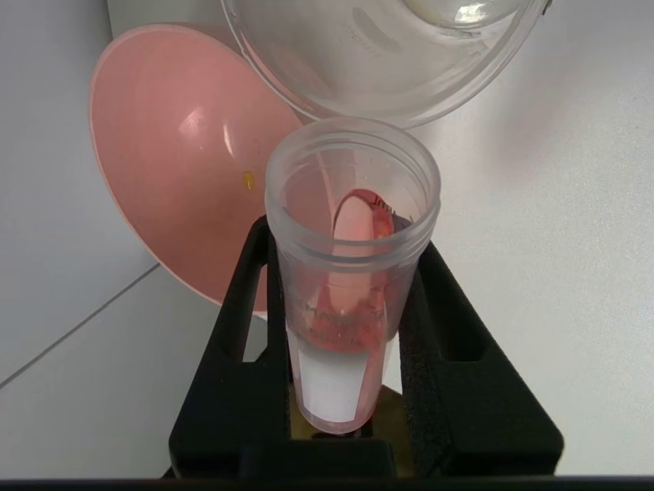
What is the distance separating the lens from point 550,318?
24.8 centimetres

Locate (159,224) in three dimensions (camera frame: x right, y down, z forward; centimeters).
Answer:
(-10.3, -1.3, 26.3)

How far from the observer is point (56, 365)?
350mm

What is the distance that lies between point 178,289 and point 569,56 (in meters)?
0.42

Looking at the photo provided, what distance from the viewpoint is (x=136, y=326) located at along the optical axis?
1.418ft

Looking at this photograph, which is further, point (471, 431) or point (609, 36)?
point (609, 36)

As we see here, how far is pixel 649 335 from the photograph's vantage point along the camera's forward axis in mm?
227

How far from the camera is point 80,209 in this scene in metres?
0.31

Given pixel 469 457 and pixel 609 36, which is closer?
pixel 469 457

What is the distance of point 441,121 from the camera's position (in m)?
0.22

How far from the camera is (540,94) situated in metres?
0.19

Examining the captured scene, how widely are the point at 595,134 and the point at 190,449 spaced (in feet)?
0.65

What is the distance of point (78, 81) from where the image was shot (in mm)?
273

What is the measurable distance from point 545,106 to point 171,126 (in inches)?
7.68

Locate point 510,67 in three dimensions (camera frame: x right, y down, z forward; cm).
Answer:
(7.8, -7.5, 19.0)

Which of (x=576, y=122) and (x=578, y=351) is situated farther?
(x=578, y=351)

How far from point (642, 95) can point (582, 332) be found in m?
0.13

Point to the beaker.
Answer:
(380, 61)
